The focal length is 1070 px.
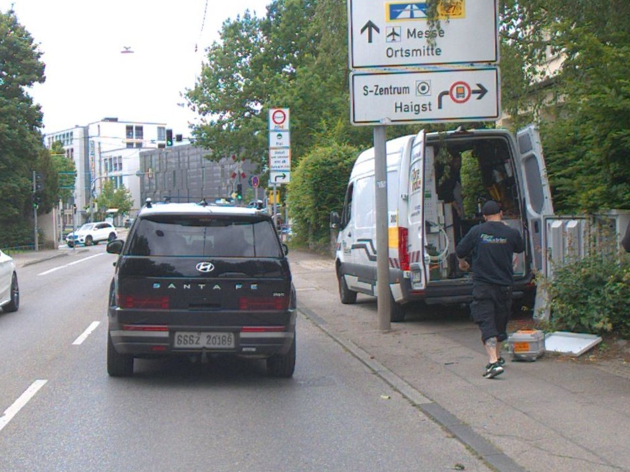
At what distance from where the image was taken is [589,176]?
13345 mm

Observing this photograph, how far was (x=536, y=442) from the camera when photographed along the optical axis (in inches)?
302

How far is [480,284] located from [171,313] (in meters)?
3.04

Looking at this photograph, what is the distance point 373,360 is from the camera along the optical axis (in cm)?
1204

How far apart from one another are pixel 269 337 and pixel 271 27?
152 ft

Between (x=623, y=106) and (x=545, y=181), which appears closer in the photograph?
(x=623, y=106)

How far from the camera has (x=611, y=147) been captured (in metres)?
12.6

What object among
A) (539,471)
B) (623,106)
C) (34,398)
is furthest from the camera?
(623,106)

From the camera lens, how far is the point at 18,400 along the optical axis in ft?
29.7

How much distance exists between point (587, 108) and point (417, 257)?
309 cm

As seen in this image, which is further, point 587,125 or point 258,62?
point 258,62

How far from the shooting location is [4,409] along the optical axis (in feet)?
28.1

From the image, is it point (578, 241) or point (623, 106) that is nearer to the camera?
point (623, 106)

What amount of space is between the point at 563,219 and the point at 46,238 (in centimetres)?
5635

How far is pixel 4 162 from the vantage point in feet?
162

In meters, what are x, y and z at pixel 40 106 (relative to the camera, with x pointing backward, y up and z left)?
(-52.82, 6.20, 13.76)

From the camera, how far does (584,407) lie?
28.7ft

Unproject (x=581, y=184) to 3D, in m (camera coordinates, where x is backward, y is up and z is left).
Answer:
(-13.49, 0.61, -3.25)

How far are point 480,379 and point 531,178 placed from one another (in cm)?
531

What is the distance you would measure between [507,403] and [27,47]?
44782 mm

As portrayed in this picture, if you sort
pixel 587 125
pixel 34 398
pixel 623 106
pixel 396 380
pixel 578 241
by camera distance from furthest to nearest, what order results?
pixel 587 125
pixel 578 241
pixel 623 106
pixel 396 380
pixel 34 398

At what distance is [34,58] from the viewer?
50.8 meters

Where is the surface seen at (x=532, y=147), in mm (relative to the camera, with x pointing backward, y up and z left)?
(-14641, 1130, -2888)
